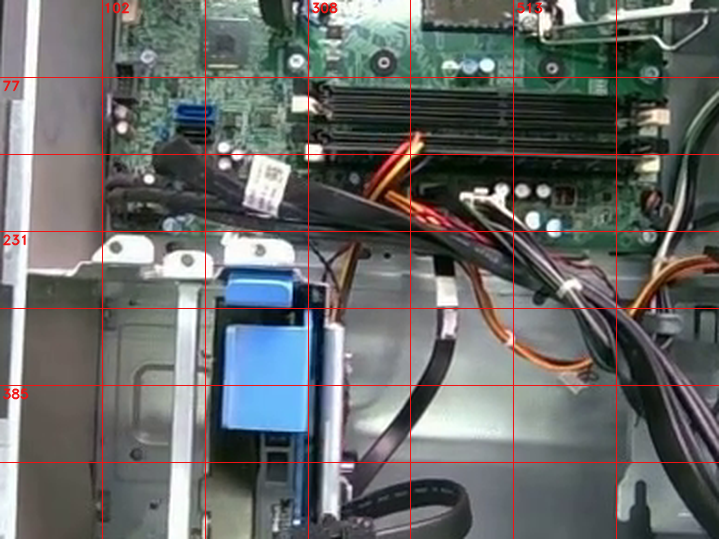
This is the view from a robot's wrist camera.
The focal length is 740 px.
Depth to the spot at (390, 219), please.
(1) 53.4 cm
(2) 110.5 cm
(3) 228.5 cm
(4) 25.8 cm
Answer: 4
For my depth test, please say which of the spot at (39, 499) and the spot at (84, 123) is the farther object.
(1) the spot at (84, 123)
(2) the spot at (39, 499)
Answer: 1
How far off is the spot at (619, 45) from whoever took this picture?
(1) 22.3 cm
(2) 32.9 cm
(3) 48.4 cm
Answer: 2
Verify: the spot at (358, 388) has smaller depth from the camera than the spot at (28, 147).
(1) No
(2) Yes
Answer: 1
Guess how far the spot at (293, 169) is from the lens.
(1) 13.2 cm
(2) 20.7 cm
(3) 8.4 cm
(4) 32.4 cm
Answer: 4
